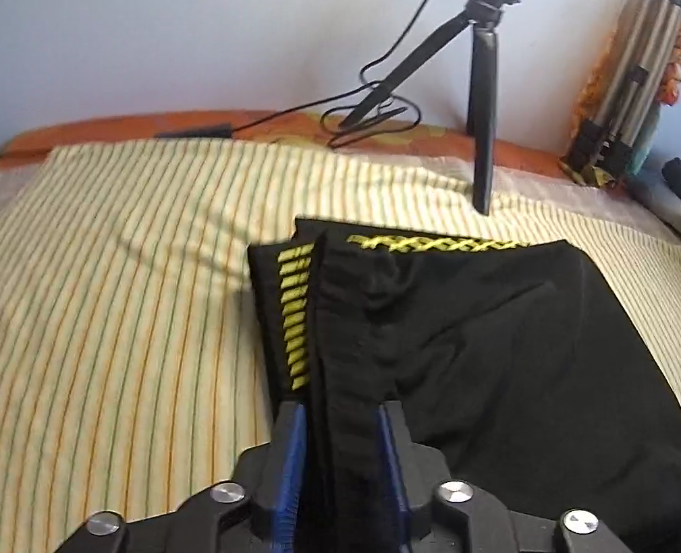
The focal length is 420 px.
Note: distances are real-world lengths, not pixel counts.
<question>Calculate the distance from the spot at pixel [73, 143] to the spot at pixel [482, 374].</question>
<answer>~396 mm</answer>
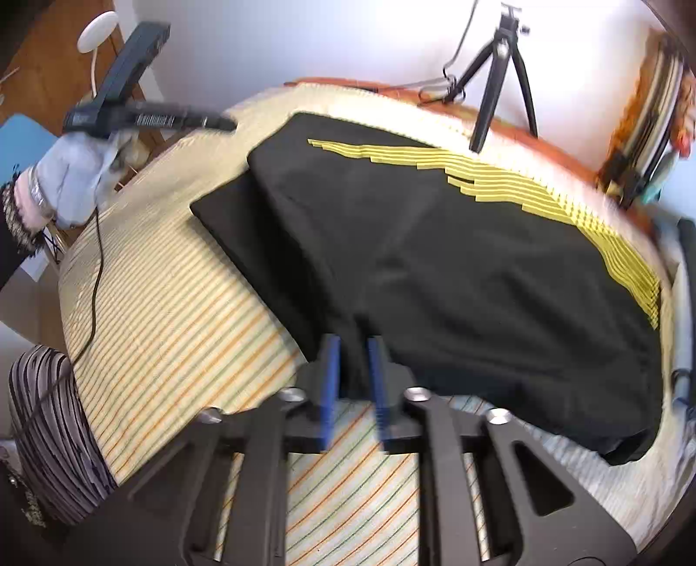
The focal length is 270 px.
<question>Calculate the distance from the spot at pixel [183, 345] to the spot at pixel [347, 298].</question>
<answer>~130 mm</answer>
